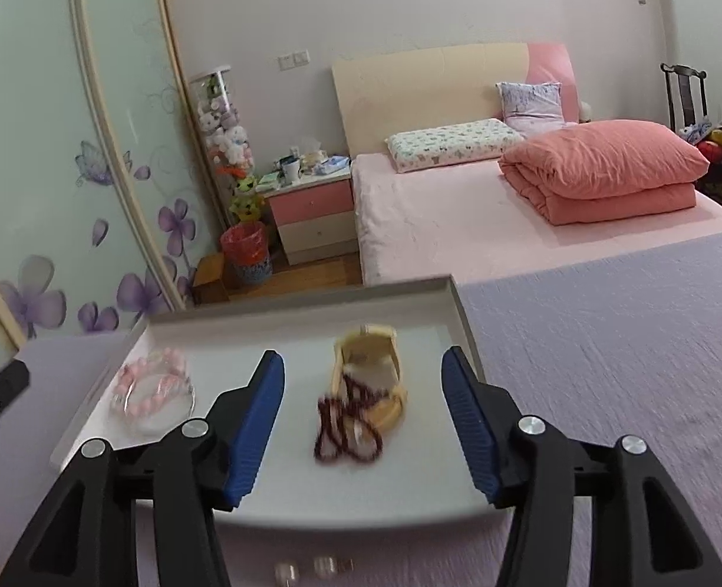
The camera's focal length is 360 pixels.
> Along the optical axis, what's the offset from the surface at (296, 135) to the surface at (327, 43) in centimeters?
-28cm
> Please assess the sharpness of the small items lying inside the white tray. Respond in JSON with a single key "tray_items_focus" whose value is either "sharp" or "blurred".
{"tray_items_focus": "blurred"}
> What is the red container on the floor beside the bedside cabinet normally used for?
It is normally used for holding rubbish.
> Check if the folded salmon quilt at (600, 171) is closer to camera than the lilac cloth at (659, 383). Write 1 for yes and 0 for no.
0
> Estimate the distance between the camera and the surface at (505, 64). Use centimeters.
164cm
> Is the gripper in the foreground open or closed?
The gripper is open.
